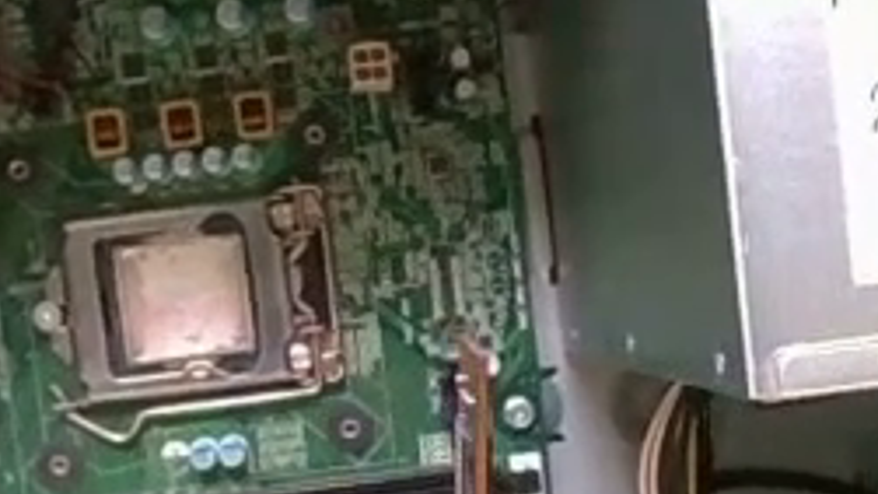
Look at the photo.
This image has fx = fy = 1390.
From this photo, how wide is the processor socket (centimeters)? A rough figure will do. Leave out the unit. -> 7
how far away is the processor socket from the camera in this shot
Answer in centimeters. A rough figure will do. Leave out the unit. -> 35
